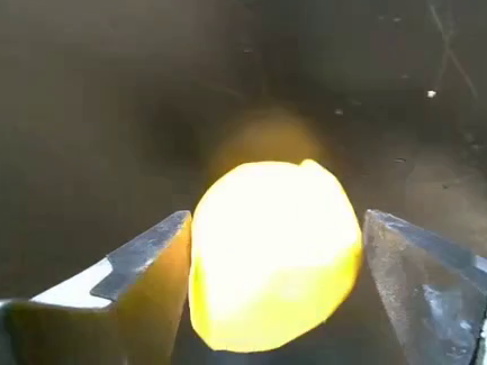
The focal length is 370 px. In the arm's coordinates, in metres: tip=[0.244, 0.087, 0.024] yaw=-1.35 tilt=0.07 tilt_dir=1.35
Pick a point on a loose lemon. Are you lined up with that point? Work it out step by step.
Loose lemon: pixel (271, 254)
Where the gripper would land: (285, 226)
Error right in the picture ≈ -0.004 m
Error up in the picture ≈ -0.004 m
Picture right, in the arm's axes = (cos(yaw), sin(yaw)) = (cos(-1.35), sin(-1.35)) = (0.219, -0.976)
Picture up, in the arm's axes = (-sin(yaw), cos(yaw)) = (0.976, 0.219)
Move = error right × picture right + error up × picture up = -0.004 × (0.219, -0.976) + (-0.004) × (0.976, 0.219) = (-0.005, 0.003) m
New position = tip + move = (0.244, 0.087) + (-0.005, 0.003) = (0.239, 0.090) m
Distance to move = √((-0.005)² + 0.003²) = 0.006 m
Lined up (within 0.02 m)? 0.006 < 0.02, so yes
